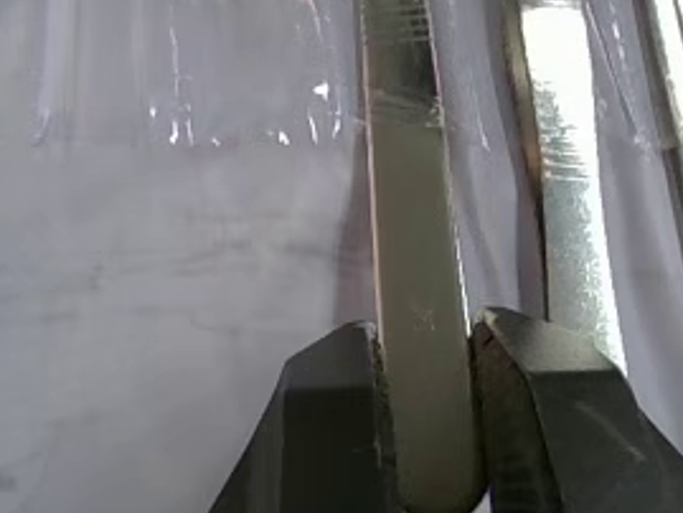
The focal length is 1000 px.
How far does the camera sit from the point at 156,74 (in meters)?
0.128

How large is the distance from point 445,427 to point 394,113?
1.71 inches

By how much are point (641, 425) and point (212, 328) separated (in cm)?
5.4

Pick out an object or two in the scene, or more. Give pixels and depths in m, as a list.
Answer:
- flat silver metal handle [410, 123]: 0.122 m

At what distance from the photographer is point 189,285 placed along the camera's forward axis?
11.6 cm

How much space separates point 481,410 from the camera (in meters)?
0.096

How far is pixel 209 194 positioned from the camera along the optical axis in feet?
0.396

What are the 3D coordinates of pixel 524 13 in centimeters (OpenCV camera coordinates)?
(2.4, -3.2, 13.3)

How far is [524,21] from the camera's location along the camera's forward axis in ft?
0.435

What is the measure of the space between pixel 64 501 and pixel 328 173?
4.9 centimetres

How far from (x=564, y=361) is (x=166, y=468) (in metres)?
0.046

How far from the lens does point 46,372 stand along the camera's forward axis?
0.367 feet

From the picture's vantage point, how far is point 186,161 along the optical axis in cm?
12.3

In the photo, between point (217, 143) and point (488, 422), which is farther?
point (217, 143)

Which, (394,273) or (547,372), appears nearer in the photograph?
(547,372)

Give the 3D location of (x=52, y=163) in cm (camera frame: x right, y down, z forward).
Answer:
(-3.5, -1.1, 12.1)

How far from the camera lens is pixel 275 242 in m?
0.118
